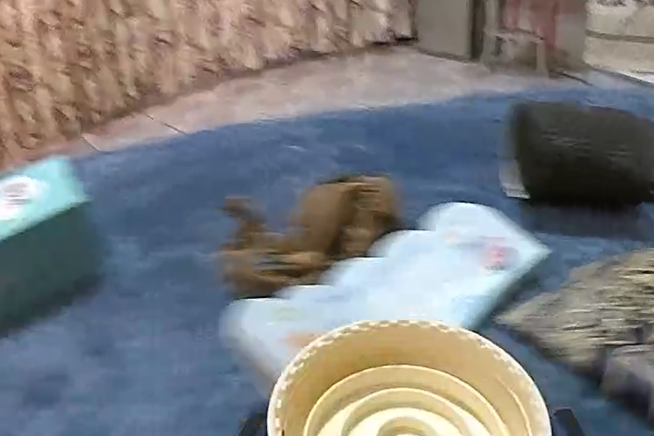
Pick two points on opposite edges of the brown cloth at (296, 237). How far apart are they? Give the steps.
Actual span ≈ 8.4 cm
Edge pixels: (220, 252), (399, 218)
Span in pixels = sqrt((399 - 220)^2 + (252 - 218)^2) = 182 px
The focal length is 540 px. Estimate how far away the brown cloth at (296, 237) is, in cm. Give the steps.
Depth = focal length * actual span / span in pixels = 540 * 8.4 / 182 = 24.9 cm
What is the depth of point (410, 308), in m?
0.23
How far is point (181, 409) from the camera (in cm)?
19.1
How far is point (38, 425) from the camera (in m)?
0.18
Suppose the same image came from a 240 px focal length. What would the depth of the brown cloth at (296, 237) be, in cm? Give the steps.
Depth = focal length * actual span / span in pixels = 240 * 8.4 / 182 = 11.1 cm
